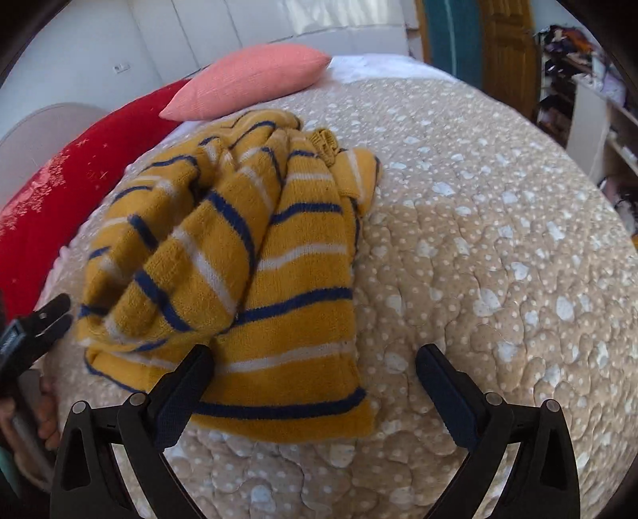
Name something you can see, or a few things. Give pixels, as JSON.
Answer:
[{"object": "beige spotted quilt", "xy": [499, 247]}, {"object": "mustard-yellow knitted garment", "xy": [255, 255]}]

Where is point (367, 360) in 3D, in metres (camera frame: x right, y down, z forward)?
(0.026, 0.042, 0.113)

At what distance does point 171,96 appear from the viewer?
0.643 meters

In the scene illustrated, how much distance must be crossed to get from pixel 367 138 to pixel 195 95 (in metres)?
0.474

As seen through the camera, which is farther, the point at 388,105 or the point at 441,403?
the point at 388,105

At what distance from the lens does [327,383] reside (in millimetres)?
89

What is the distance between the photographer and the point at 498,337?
98 millimetres

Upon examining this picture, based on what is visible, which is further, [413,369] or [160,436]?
[413,369]

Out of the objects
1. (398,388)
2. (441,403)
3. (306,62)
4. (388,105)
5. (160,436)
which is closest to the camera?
(160,436)

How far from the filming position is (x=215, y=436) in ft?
0.334

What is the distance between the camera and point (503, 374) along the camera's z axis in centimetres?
8.6

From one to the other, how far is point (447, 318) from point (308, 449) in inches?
3.72

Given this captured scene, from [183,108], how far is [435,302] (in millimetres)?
639

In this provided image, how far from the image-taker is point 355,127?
0.762 feet

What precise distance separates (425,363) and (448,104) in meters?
0.335

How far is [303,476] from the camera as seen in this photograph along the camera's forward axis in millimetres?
85

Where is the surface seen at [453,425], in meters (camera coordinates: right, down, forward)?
(0.051, 0.056, 0.066)

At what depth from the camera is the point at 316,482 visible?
0.081 metres
